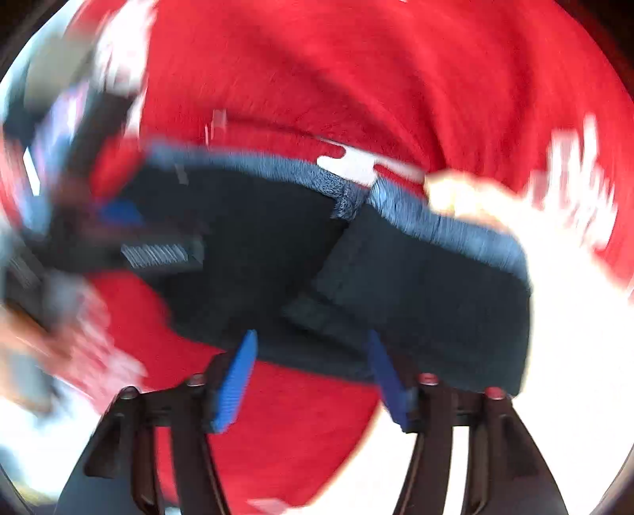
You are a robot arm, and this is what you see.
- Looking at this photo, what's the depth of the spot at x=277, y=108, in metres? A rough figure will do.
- ~0.26 meters
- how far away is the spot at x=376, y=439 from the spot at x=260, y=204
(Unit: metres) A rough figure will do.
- ~0.25 meters
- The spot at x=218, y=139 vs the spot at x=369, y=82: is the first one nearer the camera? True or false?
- false
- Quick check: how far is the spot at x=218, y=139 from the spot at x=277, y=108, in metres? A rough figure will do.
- ~0.12 meters
